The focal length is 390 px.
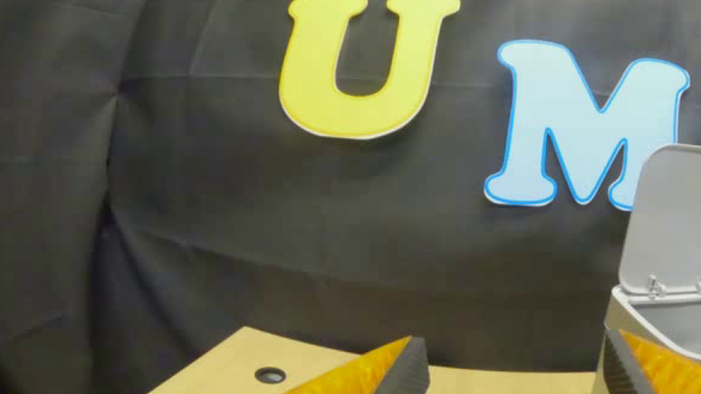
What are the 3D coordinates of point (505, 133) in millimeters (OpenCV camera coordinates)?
(264, -125, 615)

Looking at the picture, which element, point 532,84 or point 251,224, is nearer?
point 532,84

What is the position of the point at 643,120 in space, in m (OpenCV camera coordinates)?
(0.504, -0.157, 0.517)

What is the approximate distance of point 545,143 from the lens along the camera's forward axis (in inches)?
22.99

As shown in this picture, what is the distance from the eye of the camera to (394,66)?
2.147 feet

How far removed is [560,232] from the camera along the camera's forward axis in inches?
23.41

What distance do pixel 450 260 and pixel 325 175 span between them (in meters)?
0.285

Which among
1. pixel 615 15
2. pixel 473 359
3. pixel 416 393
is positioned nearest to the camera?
pixel 416 393

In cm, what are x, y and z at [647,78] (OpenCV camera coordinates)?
(51.1, -24.9, 50.4)

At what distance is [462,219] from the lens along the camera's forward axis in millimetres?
650

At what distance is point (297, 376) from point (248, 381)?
0.099 meters

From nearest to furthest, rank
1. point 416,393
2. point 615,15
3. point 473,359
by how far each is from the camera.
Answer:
point 416,393, point 615,15, point 473,359

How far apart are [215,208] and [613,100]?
0.813 m

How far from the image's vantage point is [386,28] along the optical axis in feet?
2.168

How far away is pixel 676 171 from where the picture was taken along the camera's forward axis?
31.4cm

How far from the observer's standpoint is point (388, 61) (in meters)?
0.667

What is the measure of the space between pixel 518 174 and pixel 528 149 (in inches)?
2.07

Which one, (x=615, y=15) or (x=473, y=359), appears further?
(x=473, y=359)

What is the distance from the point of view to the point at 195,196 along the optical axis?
806mm

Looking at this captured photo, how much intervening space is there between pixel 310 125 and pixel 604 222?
573 mm

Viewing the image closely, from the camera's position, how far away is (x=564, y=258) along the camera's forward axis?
1.958 ft

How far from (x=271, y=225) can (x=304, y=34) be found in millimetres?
416

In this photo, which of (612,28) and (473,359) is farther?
(473,359)
